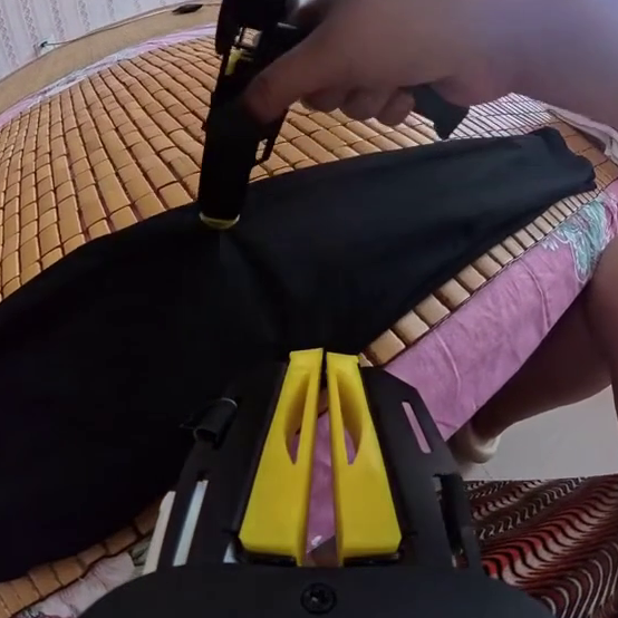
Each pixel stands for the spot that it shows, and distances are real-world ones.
Question: How much distance lies between the spot at (587, 360) and the spot at (416, 161), point to point? Round it. Spell it out.
Answer: forty-nine centimetres

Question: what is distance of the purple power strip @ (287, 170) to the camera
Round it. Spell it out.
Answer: not found

Question: Is the black pants @ (69, 386) in excess of 40 centimetres from the lens? Yes or no?
Answer: no

